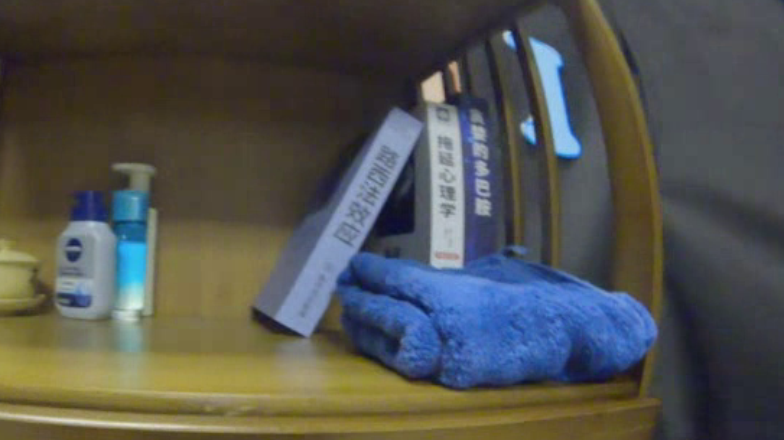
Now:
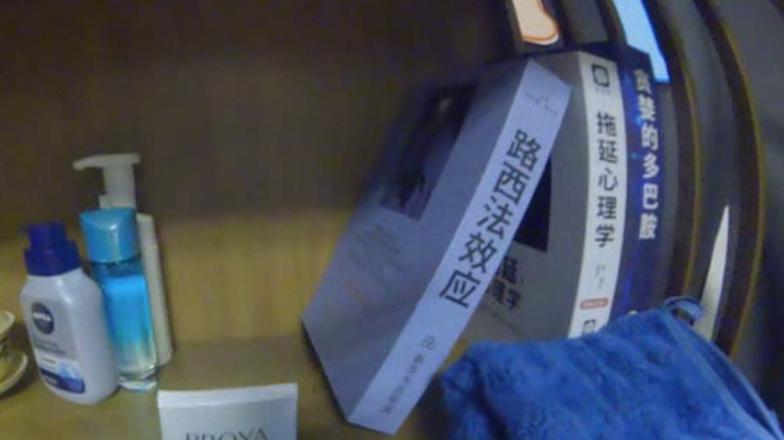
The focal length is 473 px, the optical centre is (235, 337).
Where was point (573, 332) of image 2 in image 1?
[435, 266]
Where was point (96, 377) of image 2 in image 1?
[101, 297]
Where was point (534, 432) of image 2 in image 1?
[381, 269]
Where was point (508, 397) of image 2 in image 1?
[368, 264]
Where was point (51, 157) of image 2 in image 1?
[94, 167]
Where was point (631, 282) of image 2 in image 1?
[474, 244]
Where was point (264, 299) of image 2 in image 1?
[224, 284]
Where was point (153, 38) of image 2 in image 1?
[178, 100]
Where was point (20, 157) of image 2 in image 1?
[74, 163]
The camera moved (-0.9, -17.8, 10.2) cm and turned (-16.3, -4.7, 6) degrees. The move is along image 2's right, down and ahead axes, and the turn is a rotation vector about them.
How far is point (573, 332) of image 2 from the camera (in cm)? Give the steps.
Same point in image 1: (435, 266)
Lens distortion: too large to triangulate
Estimated depth: about 22.1 cm
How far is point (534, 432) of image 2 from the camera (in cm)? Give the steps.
Same point in image 1: (381, 269)
Lens distortion: too large to triangulate
Estimated depth: about 15.0 cm
